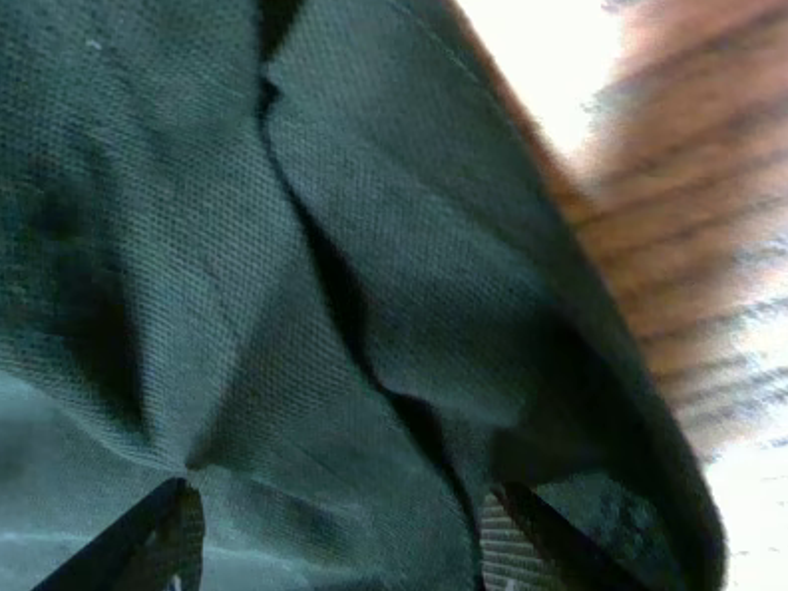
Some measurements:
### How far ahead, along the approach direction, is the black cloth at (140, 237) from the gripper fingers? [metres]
0.021 m.

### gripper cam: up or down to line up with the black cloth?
Up.

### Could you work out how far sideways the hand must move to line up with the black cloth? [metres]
Left by 0.031 m.

